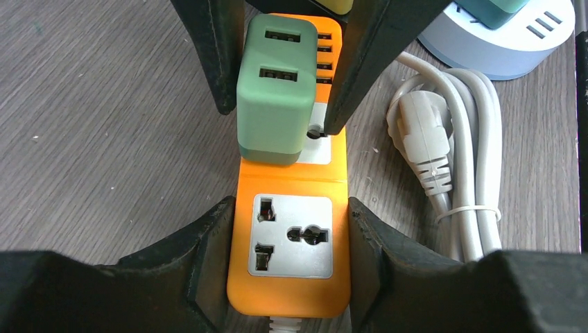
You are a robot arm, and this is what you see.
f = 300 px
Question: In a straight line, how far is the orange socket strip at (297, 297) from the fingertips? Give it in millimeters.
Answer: about 48 mm

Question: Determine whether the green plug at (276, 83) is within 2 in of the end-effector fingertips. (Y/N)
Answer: N

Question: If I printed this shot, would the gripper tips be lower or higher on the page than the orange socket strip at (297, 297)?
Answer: higher

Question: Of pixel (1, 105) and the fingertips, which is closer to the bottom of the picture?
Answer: the fingertips

